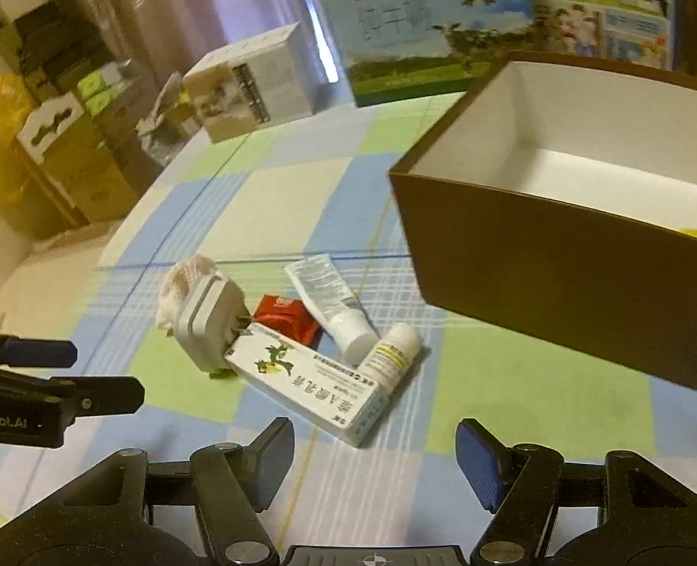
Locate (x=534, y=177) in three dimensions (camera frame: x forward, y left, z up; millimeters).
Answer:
(400, -184, 109)

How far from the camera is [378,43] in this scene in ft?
1.763

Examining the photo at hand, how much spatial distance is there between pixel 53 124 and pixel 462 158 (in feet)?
5.066

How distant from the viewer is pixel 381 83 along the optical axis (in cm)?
58.5

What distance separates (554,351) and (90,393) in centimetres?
27.9

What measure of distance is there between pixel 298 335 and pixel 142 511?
0.271 metres

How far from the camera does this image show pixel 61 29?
1354 mm

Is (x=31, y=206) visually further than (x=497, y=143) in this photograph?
Yes

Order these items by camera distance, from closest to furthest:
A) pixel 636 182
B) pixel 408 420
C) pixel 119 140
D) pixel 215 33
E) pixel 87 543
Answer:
pixel 87 543 → pixel 408 420 → pixel 636 182 → pixel 119 140 → pixel 215 33

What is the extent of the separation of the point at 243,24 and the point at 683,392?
5.722 ft

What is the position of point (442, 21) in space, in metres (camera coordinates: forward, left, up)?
(0.498, -0.119, 0.356)

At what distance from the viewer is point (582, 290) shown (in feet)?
0.734

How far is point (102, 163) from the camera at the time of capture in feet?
3.618

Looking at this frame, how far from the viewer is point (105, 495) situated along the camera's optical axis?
68 mm

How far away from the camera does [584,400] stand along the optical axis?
0.784ft

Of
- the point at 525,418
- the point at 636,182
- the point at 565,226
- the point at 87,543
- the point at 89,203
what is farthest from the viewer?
the point at 89,203

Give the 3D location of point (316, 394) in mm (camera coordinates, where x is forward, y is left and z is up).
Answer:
(272, 21, -71)

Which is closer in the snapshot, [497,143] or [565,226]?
[565,226]

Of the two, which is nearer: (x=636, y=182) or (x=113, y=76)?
(x=636, y=182)

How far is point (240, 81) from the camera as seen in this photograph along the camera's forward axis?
60.1 cm

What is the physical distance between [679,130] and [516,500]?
0.413 meters

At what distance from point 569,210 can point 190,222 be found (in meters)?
0.462

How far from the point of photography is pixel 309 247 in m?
0.422
